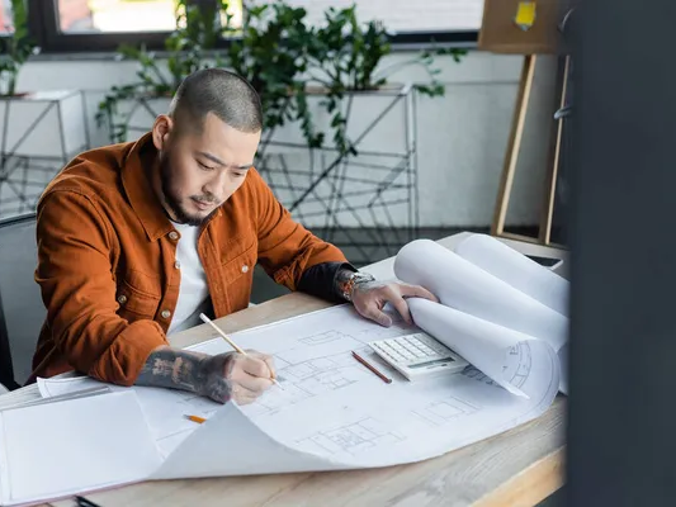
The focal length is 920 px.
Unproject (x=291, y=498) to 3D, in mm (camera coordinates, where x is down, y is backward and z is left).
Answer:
(255, -956, 49)

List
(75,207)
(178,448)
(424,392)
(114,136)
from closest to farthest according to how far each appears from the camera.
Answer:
(178,448) < (424,392) < (75,207) < (114,136)

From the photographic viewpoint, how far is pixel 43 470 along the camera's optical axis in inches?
39.9

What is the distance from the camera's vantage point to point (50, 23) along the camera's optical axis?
14.8 feet

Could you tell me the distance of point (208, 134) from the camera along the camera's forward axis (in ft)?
4.86

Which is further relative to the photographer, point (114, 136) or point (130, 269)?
point (114, 136)

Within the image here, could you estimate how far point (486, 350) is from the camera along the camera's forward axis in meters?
1.22

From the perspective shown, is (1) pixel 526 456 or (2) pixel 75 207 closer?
(1) pixel 526 456

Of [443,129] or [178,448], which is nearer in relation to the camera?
[178,448]

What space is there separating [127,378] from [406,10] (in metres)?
3.43

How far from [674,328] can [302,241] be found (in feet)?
5.38

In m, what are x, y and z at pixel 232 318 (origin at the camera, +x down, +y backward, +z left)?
(0.11, -1.51, 0.17)

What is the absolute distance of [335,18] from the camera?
3882 millimetres

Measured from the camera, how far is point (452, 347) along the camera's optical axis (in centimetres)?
131

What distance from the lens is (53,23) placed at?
450 centimetres

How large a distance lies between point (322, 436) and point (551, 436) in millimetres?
267

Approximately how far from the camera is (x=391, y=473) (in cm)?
100

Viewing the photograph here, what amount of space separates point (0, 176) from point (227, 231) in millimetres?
3107

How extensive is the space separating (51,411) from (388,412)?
0.42 meters

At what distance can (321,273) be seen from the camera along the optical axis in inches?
64.9

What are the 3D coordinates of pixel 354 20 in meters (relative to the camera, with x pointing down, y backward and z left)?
(-0.95, -3.76, -0.07)

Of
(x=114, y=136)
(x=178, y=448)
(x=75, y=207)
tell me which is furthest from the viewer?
(x=114, y=136)

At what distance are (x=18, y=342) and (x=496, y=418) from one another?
3.05 ft
